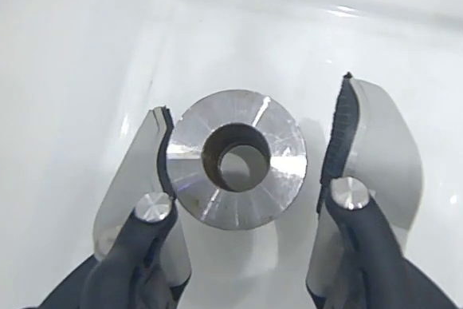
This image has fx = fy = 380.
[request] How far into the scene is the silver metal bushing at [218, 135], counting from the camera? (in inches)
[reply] 4.2
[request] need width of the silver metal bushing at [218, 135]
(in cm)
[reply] 3.7
